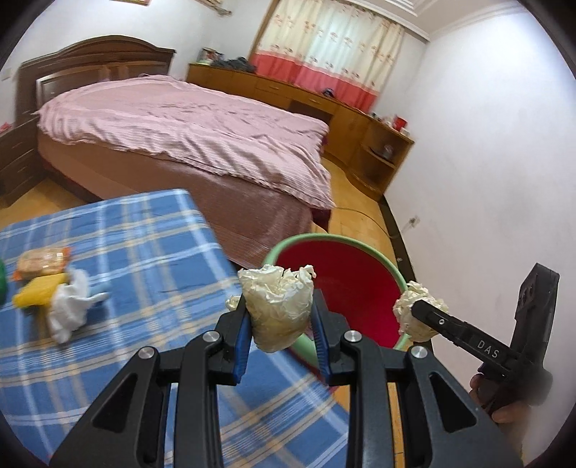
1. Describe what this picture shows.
A black gripper holds a crumpled cream-coloured wad near a table with a checked cloth and a red bin with a green rim, in a bedroom with a bed and wooden furniture behind.
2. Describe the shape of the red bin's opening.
The opening of the bin is round.
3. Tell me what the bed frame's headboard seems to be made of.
The headboard seems to be made of dark brown wood.
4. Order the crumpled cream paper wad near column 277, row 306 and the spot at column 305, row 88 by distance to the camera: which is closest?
the crumpled cream paper wad near column 277, row 306
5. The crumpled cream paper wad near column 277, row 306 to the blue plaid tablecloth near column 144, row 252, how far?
0.247 meters
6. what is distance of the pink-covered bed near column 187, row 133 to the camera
0.718 meters
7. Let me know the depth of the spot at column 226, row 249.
0.810 meters
